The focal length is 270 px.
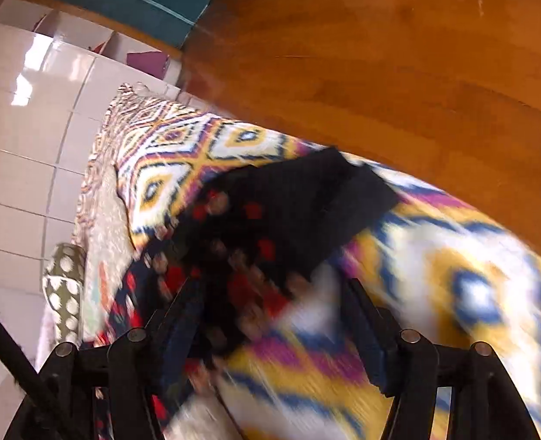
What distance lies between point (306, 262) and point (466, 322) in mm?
79

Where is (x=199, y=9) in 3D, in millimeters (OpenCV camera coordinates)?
(-783, -2281, 2163)

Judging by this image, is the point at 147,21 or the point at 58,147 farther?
the point at 147,21

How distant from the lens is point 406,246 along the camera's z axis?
108mm

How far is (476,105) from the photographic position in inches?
19.29

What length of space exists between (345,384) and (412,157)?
2.204ft

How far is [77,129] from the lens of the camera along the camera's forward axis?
1.516 m

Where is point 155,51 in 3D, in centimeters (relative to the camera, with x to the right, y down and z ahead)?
(-110.1, -159.2, 199.6)

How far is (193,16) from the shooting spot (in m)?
2.164

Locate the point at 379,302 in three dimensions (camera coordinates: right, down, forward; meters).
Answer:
(0.047, 0.036, 0.105)

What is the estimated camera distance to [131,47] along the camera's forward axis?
5.989ft

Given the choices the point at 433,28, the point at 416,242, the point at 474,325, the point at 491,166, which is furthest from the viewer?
the point at 433,28

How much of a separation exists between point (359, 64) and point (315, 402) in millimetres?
971

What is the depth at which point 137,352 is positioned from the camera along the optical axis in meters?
0.067

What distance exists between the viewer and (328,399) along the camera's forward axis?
0.309 feet

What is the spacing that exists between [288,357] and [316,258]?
0.049 metres

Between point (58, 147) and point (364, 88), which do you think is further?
point (58, 147)

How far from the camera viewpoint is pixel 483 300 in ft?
0.254

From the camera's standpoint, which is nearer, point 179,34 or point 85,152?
point 85,152

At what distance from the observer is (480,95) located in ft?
1.577

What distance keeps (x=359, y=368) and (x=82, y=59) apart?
7.624 ft

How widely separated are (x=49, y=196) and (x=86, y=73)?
0.978 meters

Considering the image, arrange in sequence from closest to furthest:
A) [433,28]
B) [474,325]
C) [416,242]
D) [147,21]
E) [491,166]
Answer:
[474,325], [416,242], [491,166], [433,28], [147,21]
